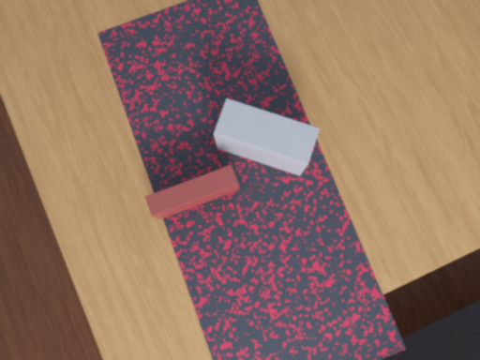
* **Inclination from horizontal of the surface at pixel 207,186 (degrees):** 0°
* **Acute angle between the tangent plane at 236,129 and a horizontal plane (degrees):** 0°
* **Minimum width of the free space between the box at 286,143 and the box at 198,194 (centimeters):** 2.6 cm
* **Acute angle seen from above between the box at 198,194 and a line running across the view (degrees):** 21°
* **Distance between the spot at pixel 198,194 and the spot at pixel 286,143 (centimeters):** 13.5 cm
